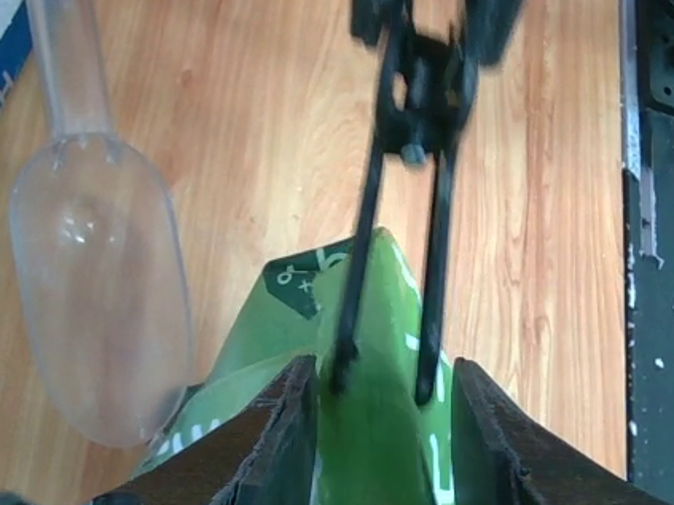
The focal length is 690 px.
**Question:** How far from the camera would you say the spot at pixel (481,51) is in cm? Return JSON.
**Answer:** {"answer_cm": 11.7}

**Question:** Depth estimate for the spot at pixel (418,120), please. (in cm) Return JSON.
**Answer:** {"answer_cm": 11.6}

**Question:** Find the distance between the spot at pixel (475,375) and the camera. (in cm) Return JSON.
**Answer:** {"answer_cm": 13.2}

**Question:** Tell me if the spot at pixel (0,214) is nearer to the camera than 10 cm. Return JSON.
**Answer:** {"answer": false}

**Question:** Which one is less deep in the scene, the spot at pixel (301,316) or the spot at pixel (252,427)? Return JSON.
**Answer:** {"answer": "spot at pixel (252,427)"}

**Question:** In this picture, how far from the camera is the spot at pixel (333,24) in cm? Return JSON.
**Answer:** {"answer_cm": 38.2}

